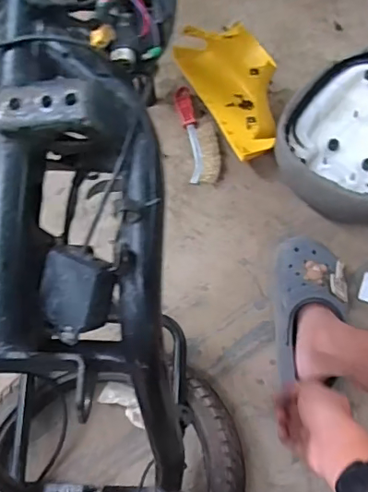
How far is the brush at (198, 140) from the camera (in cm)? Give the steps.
Edge pixels: (187, 87), (206, 183)
True span parallel to the image plane ≈ 18.9 cm
Span in the image = √((206 − 187)² + (183 − 87)²) = 98 px
Focal length ≈ 520 px
Distance = focal length × true span ÷ span in the image = 520 × 18.9 ÷ 98 = 100.3 cm
